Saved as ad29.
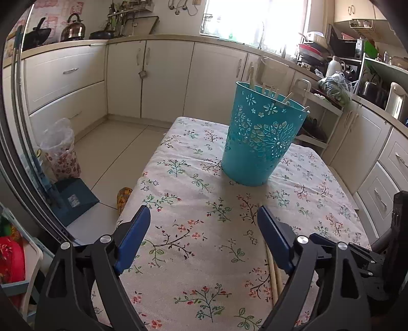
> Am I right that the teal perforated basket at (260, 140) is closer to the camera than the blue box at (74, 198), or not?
yes
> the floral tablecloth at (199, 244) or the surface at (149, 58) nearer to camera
the floral tablecloth at (199, 244)
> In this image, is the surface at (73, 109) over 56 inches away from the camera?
no
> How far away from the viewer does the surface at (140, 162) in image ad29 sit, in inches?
36.3 inches
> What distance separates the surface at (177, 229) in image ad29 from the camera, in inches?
7.2 inches
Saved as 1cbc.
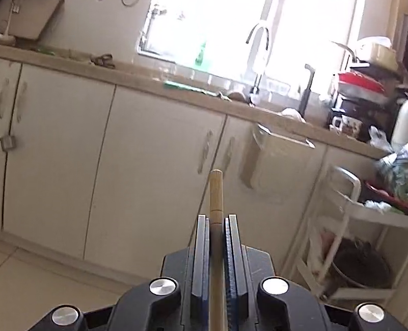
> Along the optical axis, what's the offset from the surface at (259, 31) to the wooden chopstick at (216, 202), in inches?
-52.4 inches
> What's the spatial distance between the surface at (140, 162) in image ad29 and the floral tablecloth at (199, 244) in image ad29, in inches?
33.4 inches
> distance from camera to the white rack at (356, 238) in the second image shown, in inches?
41.6 inches
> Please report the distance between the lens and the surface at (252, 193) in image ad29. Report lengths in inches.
10.4 inches
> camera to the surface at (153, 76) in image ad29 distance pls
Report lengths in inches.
39.8 inches
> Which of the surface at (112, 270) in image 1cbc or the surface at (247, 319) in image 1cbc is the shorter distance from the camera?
the surface at (247, 319) in image 1cbc
